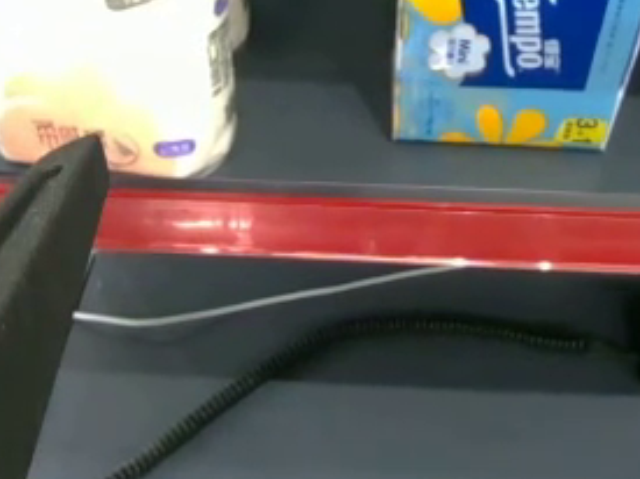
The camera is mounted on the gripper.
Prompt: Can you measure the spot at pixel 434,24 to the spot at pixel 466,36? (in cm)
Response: around 2 cm

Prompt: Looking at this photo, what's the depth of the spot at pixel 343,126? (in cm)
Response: around 49 cm

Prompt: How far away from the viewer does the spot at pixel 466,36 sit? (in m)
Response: around 0.41 m

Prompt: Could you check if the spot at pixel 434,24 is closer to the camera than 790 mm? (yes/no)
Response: yes

